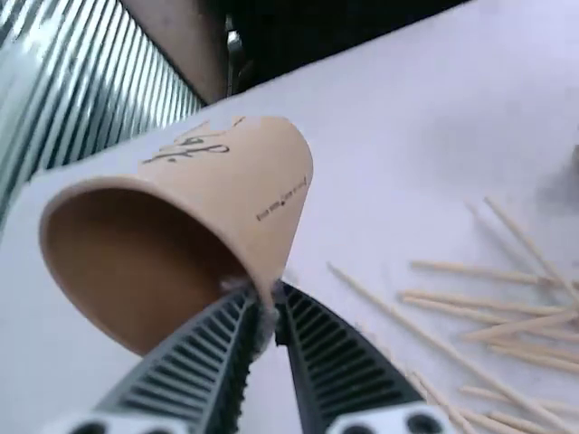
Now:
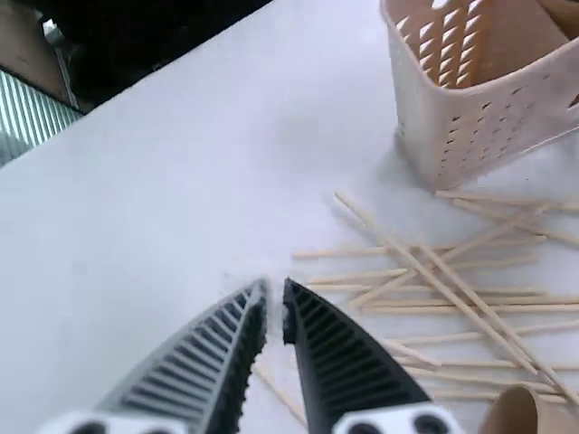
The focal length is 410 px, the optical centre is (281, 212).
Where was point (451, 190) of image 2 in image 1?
out of view
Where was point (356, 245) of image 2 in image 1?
[497, 266]
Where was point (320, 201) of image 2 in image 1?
[460, 207]
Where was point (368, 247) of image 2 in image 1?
[513, 272]
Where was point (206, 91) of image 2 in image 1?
[358, 83]
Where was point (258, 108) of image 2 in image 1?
[409, 103]
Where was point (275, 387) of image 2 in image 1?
hidden
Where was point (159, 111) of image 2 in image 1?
[305, 94]
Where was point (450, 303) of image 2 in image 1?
out of view
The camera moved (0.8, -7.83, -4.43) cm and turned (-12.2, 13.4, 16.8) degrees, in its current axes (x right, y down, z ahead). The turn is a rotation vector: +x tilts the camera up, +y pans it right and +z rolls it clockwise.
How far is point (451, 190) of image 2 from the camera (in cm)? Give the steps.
Same point in image 1: out of view, so can't triangulate
Depth ~ 30.5 cm
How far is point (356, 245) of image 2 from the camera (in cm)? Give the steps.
Same point in image 1: (497, 266)
Lens distortion: small
Corrected for the turn = (497, 266) rotated by (12.2, -13.4, -16.8) degrees = (382, 132)
Disparity in y = 132 - 245 = -113 px
Pixels from centre = 132 - 212 = -80 px
Depth = (focal length * move down - pixels from centre * move ahead) / disparity = (410 * (-7.83) - (-80) * (-4.43)) / (-113) = (-3210.3 - 354.4) / (-113) = -3564.7 / (-113) = 31.5 cm
